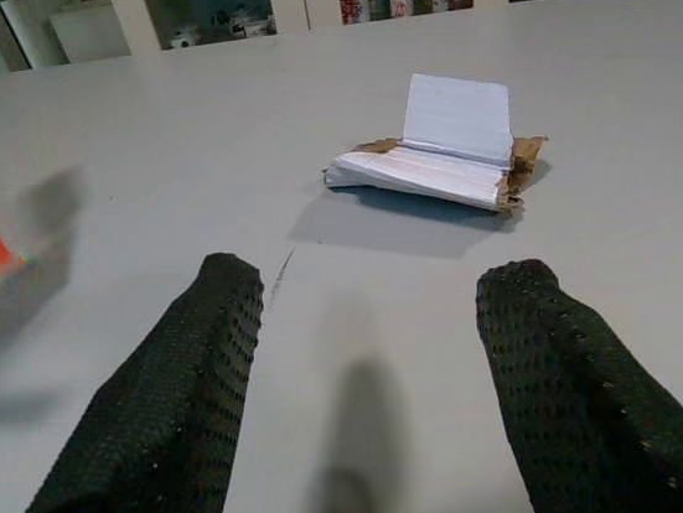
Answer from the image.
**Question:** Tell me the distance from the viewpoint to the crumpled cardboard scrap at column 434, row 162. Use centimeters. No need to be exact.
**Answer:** The depth is 24 cm.

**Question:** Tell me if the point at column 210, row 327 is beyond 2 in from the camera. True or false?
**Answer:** True.

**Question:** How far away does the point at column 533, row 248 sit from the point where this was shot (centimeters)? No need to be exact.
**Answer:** 21 cm from the camera.

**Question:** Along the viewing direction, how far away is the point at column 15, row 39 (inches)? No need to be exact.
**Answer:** Its depth is about 46 in.

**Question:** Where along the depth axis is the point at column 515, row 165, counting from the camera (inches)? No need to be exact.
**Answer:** That's 9 in.

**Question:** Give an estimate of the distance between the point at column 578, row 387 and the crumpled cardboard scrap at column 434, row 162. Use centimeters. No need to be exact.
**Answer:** Straight line: 18 cm.

